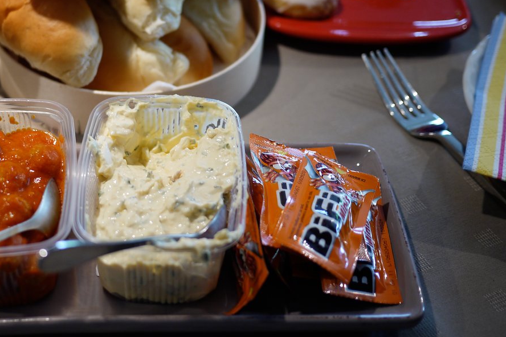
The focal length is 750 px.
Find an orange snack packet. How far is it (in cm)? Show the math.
Location: (249, 246)
Opposite edges: (241, 309), (251, 160)
Apparent size = √((251 - 241)² + (309 - 160)²) = 149 px
Physical size ≈ 9.1 cm
Depth = focal length · physical size / apparent size = 750 · 9.1 / 149 = 45.8 cm
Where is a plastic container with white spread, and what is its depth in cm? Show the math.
Location: (160, 191)
Opposite edges: (156, 301), (166, 96)
Apparent size = √((166 - 156)² + (301 - 96)²) = 205 px
Physical size ≈ 13.1 cm
Depth = focal length · physical size / apparent size = 750 · 13.1 / 205 = 47.9 cm
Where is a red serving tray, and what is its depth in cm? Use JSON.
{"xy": [358, 13], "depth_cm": 74.2}
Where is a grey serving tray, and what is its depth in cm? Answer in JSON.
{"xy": [202, 315], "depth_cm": 45.8}
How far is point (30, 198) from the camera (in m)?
0.481
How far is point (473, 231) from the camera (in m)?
0.550
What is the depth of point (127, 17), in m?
0.595
